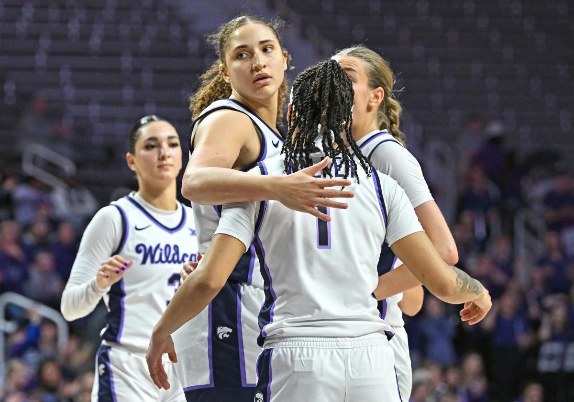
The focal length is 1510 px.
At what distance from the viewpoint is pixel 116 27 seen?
2934 centimetres

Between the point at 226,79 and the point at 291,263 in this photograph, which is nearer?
the point at 291,263

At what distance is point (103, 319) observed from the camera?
16.7m

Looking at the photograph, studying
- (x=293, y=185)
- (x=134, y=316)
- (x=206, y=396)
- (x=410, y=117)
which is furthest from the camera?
(x=410, y=117)

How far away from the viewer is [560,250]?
2097cm

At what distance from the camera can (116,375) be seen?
8.04 meters

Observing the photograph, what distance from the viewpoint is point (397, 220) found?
15.9 feet

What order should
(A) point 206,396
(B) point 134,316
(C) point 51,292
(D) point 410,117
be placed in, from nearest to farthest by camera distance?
(A) point 206,396, (B) point 134,316, (C) point 51,292, (D) point 410,117

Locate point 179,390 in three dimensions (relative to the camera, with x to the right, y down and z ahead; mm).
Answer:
(-576, 1013, 8055)

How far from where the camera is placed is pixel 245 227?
476 cm

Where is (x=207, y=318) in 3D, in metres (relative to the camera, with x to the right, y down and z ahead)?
(-0.32, 0.48, 6.09)

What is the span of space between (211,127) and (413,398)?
12.6m

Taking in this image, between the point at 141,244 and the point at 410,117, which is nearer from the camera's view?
the point at 141,244

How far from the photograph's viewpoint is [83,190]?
69.9 ft

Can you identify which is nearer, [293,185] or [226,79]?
[293,185]

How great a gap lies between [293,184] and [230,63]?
1.81 meters

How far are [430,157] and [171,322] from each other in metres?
19.4

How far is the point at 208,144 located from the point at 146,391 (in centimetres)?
291

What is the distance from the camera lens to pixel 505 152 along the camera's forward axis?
24.4 metres

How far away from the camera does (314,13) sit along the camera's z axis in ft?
102

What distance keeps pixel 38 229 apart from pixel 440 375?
5355mm

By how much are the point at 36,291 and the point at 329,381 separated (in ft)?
45.1

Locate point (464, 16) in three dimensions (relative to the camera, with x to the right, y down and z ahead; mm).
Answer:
(3711, -3871, 31578)
